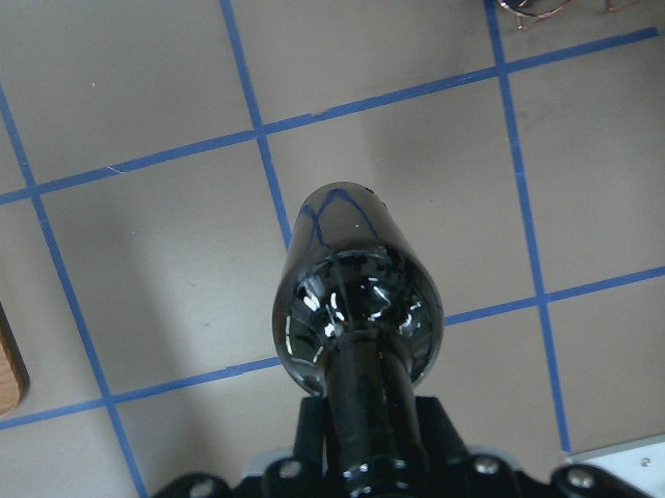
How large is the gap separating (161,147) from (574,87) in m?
0.413

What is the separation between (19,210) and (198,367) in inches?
9.77

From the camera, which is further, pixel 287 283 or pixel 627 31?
pixel 627 31

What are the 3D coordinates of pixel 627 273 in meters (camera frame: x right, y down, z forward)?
(0.305, 0.029, 0.506)

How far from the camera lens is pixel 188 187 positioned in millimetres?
489

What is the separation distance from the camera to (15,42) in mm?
462

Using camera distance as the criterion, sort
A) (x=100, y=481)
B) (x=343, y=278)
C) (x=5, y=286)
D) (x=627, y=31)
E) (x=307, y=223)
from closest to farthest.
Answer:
(x=343, y=278), (x=307, y=223), (x=627, y=31), (x=5, y=286), (x=100, y=481)

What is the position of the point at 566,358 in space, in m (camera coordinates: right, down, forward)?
(0.249, 0.123, 0.524)

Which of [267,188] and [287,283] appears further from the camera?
[267,188]

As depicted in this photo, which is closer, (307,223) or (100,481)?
(307,223)

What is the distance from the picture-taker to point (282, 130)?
47.8 centimetres

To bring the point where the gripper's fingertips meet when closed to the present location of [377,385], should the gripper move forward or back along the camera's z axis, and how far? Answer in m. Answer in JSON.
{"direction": "back", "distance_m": 0.023}

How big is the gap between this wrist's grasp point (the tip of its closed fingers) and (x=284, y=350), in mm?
46

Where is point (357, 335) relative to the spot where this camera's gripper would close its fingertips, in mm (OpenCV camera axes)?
(-4, -30, 2)

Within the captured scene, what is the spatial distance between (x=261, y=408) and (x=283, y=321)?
0.387 metres

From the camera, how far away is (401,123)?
0.477m

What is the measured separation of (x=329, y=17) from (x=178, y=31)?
146mm

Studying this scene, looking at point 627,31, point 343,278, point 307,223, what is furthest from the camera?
point 627,31

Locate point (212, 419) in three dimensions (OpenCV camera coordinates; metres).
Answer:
(-0.141, 0.195, 0.538)

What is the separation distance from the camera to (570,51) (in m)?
0.464

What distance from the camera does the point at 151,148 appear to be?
48.1 cm

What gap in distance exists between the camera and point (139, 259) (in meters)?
0.503

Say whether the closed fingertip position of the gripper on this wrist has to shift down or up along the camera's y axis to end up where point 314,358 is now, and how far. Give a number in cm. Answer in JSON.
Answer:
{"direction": "up", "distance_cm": 1.9}

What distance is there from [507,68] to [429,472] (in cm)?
43.9

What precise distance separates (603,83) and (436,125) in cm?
16.7

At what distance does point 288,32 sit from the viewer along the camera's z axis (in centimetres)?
46.1

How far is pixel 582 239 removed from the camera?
1.639ft
